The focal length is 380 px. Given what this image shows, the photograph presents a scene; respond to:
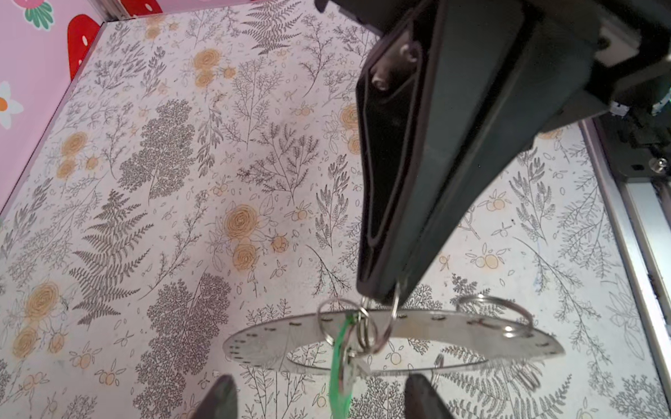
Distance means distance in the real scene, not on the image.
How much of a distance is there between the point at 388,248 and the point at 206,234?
36.3cm

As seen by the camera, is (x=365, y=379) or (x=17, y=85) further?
(x=17, y=85)

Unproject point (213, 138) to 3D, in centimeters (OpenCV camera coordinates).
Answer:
(-16.2, -8.8, 48.7)

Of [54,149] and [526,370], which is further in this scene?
[54,149]

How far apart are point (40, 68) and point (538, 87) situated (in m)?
0.725

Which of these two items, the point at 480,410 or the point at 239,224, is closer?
the point at 480,410

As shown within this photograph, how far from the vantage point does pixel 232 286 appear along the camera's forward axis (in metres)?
0.394

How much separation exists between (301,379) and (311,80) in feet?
1.125

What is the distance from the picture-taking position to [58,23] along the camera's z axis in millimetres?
596

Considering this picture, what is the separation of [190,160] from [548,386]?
17.06 inches

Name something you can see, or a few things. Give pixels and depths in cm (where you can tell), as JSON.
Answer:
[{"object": "flowered table", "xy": [151, 174], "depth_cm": 47.7}, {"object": "keyring", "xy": [268, 341]}, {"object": "key", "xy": [339, 399]}]

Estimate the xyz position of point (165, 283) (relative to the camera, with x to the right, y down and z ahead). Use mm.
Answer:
(-183, 73, 408)

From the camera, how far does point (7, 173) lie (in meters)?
0.524

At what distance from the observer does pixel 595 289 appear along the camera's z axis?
33.8cm

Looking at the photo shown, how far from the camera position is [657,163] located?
361 millimetres

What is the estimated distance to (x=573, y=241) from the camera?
358mm

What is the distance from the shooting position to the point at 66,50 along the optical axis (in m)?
0.612

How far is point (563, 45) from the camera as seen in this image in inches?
3.72
